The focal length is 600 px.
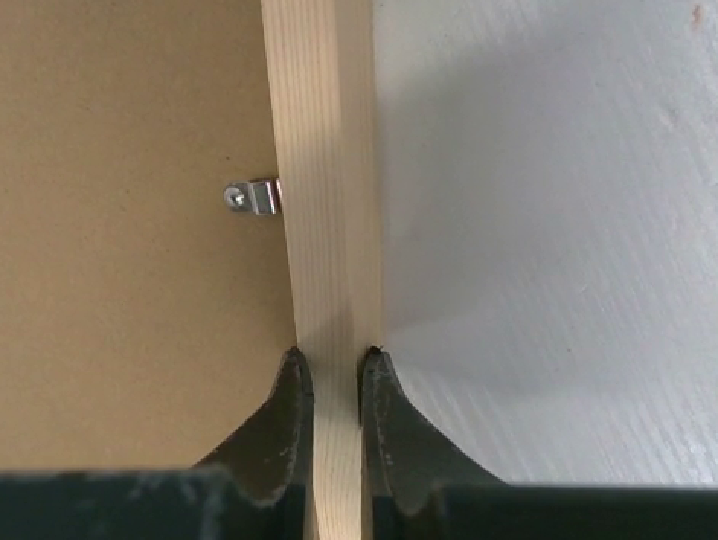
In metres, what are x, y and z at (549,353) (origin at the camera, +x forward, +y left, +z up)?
(0.138, -0.045, -0.020)

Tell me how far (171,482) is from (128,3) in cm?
12.3

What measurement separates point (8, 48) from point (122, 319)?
0.07 metres

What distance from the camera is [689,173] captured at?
0.376ft

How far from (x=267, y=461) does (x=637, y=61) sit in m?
0.10

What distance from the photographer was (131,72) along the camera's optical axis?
130mm

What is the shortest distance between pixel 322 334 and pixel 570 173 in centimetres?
6.4

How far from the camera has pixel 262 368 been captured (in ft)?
0.52

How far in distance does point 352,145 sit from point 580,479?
10.1 cm

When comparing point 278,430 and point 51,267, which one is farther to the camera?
point 51,267

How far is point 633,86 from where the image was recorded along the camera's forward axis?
4.45 inches

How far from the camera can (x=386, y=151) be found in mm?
134

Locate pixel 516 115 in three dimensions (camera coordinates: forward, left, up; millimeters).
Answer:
(122, -32, 31)

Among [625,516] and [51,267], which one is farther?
[51,267]

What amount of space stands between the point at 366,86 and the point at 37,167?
8.2 centimetres

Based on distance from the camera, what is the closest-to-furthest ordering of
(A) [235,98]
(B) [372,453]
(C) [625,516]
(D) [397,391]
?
(C) [625,516] < (B) [372,453] < (D) [397,391] < (A) [235,98]

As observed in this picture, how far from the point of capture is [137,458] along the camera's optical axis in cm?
17.6

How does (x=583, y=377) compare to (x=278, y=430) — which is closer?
(x=278, y=430)

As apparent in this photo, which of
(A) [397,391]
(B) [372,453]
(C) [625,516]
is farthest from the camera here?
(A) [397,391]

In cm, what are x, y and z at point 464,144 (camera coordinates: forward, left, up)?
(12.8, -2.3, 2.7)

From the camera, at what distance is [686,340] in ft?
0.41

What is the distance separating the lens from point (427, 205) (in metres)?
0.14

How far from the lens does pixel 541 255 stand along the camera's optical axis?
5.13 inches
